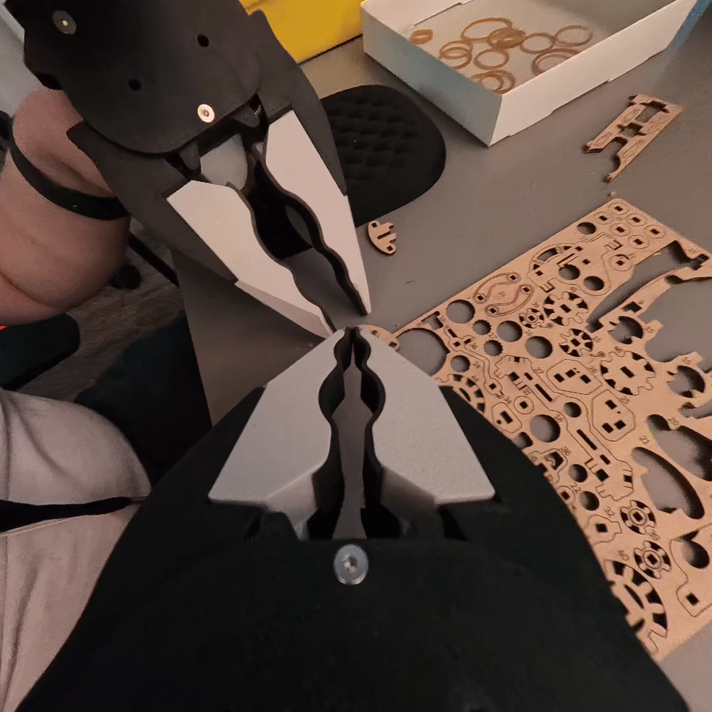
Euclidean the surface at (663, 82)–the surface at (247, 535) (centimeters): 38
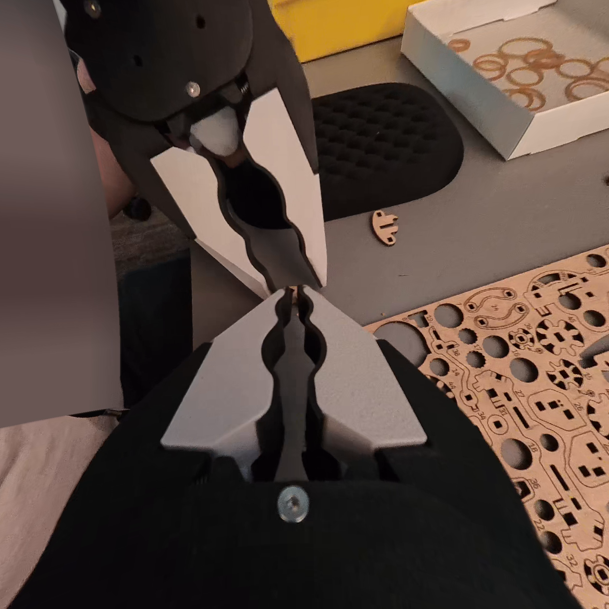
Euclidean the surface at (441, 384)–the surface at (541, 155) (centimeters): 20
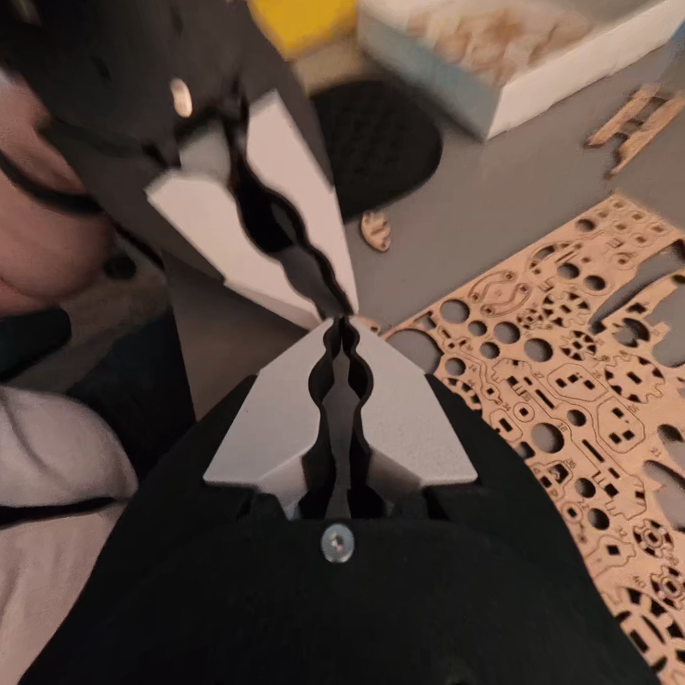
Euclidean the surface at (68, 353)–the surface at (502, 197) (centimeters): 146
